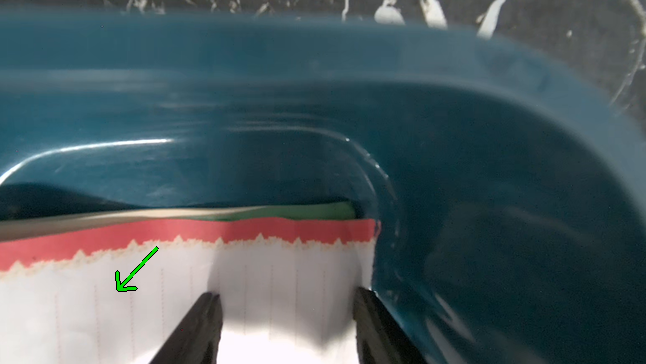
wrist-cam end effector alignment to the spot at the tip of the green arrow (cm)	4.8 left; 1.9 up
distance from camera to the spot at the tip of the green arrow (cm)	7.8
